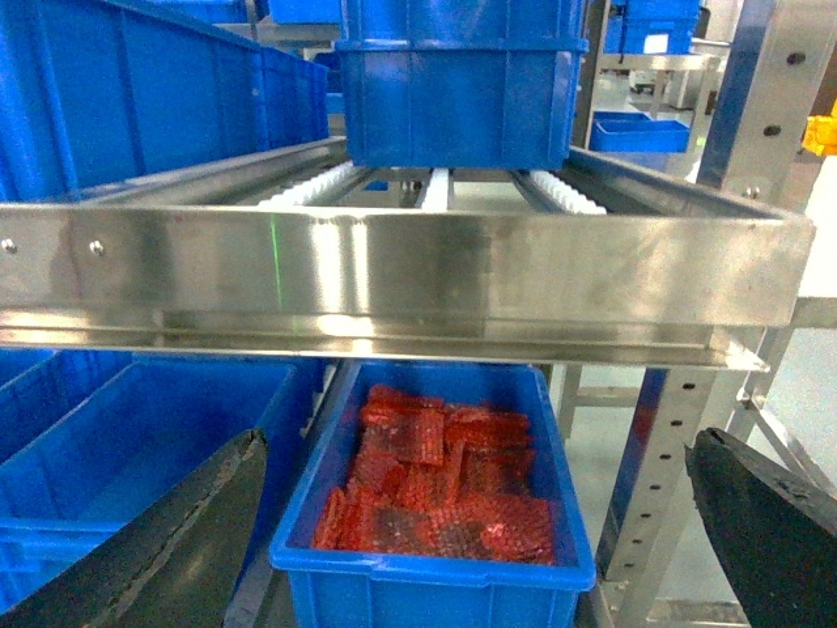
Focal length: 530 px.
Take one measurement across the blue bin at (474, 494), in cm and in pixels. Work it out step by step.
Actual size ≈ 34.7 cm
Opposite edges: (293, 494), (574, 494)
Size in pixels = 574 - 293 = 281 px
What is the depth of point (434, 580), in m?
0.529
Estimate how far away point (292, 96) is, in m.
0.906
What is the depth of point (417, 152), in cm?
77.5
